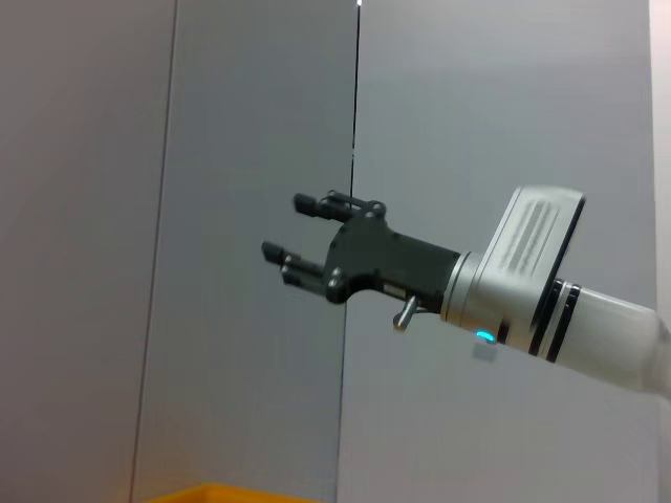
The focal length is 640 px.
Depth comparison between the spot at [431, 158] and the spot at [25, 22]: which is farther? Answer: the spot at [431, 158]
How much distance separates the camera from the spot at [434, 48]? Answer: 94.2 centimeters
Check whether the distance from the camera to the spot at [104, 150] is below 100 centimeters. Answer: yes
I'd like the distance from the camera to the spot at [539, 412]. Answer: 81.4 centimeters
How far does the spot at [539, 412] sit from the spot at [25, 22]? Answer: 70.2 centimeters
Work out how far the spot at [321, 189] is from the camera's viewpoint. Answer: 87.3 centimeters
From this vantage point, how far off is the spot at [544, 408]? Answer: 81.3 centimeters
